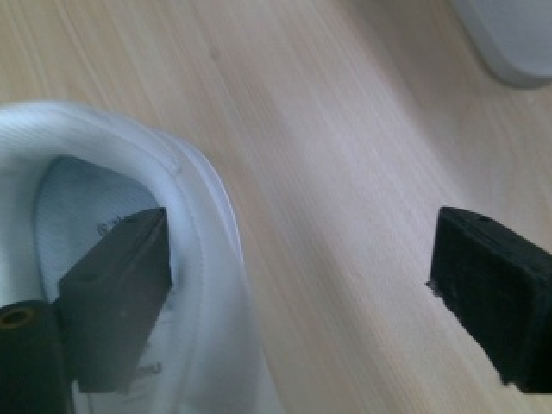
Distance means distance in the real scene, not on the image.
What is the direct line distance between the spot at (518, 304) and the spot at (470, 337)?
0.126 m
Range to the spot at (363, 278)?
0.182 m
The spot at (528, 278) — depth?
0.066 m
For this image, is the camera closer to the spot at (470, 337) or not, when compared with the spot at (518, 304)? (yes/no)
no
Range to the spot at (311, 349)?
0.181 m
